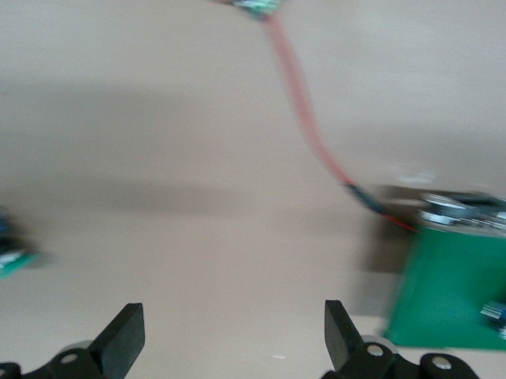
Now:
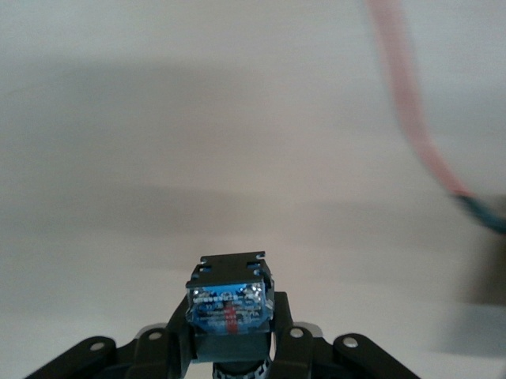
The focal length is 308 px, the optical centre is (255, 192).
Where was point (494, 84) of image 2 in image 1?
[360, 105]
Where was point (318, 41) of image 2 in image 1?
[238, 70]
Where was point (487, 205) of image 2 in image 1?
[368, 192]
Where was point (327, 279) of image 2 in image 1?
[255, 252]
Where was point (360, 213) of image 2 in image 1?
[276, 197]
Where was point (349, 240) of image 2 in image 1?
[270, 219]
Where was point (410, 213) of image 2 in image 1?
[314, 197]
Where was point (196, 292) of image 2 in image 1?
moved
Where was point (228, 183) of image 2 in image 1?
[176, 172]
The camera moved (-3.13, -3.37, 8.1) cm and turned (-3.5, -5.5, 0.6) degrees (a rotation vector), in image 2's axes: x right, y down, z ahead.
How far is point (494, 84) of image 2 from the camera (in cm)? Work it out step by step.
In image 1: (360, 105)
Lens distortion: small
With the camera's turn undone = (360, 105) rotated by (3.5, 5.5, -0.6) degrees = (396, 79)
Disparity in x = 396 - 494 = -98 px
Pixels from centre = 396 - 255 = 141 px
Depth = (focal length * move right - pixels from centre * move ahead) / disparity = (308 * (-3.13) - 141 * 8.1) / (-98) = (-964.04 - 1142.1) / (-98) = -2106.14 / (-98) = 21.5 cm
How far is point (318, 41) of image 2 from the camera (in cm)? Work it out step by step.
In image 1: (238, 70)
Lens distortion: small
With the camera's turn undone = (238, 70) rotated by (3.5, 5.5, -0.6) degrees = (266, 48)
Disparity in x = 266 - 318 = -52 px
Pixels from centre = 266 - 255 = 11 px
Depth = (focal length * move right - pixels from centre * move ahead) / disparity = (308 * (-3.13) - 11 * 8.1) / (-52) = (-964.04 - 89.1) / (-52) = -1053.14 / (-52) = 20.3 cm
